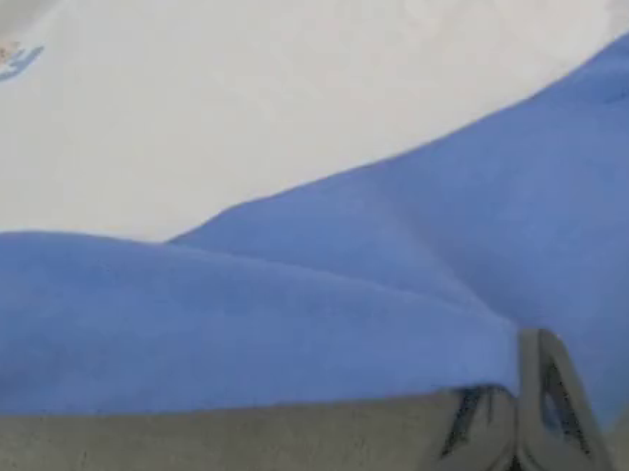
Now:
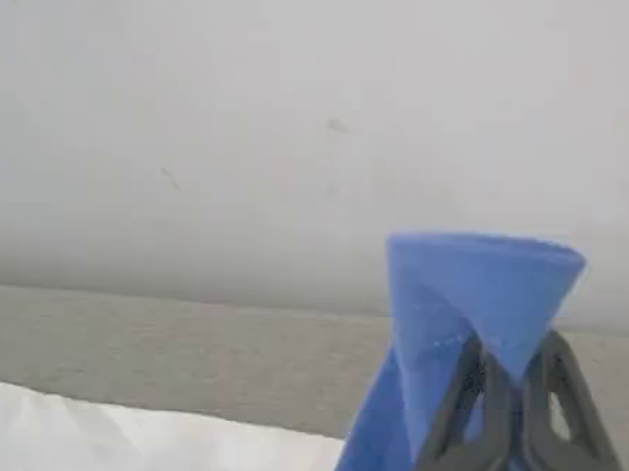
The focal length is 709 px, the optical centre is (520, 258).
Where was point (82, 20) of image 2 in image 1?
out of view
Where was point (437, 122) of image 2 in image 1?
out of view
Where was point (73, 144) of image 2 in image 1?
out of view
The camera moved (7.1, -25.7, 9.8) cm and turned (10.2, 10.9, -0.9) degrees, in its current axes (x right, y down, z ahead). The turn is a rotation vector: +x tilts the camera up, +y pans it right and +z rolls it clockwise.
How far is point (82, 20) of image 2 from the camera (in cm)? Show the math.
In image 1: out of view, so can't triangulate
Depth ~ 33.9 cm
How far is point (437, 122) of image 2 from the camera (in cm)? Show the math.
In image 1: out of view, so can't triangulate
Depth ~ 35.8 cm
